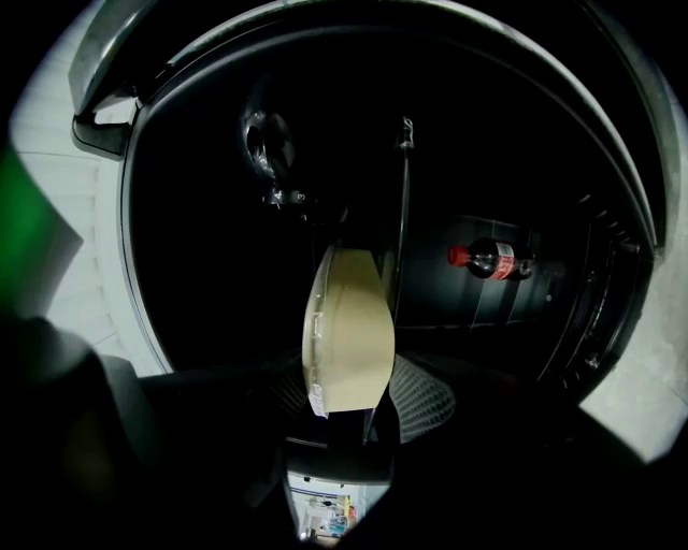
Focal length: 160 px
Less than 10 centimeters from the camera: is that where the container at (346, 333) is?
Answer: yes
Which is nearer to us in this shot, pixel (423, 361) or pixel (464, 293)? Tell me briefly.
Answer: The nearer one is pixel (423, 361).
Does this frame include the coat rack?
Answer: no
